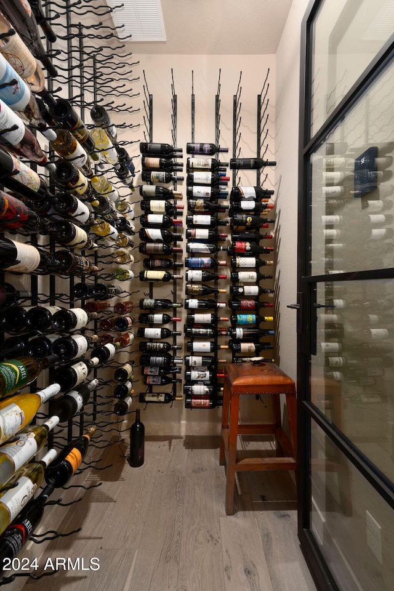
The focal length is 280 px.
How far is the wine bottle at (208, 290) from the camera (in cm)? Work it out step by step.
Opposite edges: (185, 290), (226, 291)
True size ≈ 30.6 cm
Apparent size = √((226 - 185)² + (291 - 290)²) = 41 px
Depth = focal length · true size / apparent size = 280 · 30.6 / 41 = 209.0 cm
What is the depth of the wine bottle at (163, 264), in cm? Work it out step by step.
Opposite edges: (142, 263), (183, 264)
True size ≈ 29.8 cm
Apparent size = √((183 - 142)² + (264 - 263)²) = 41 px
Depth = focal length · true size / apparent size = 280 · 29.8 / 41 = 203.5 cm
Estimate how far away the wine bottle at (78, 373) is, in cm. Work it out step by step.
Opposite edges: (52, 379), (98, 364)
True size ≈ 20.7 cm
Apparent size = √((98 - 52)² + (379 - 364)²) = 48 px
Depth = focal length · true size / apparent size = 280 · 20.7 / 48 = 120.8 cm
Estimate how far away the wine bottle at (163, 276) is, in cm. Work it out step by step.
Opposite edges: (139, 276), (182, 276)
True size ≈ 31.5 cm
Apparent size = 182 - 139 = 43 px
Depth = focal length · true size / apparent size = 280 · 31.5 / 43 = 205.1 cm
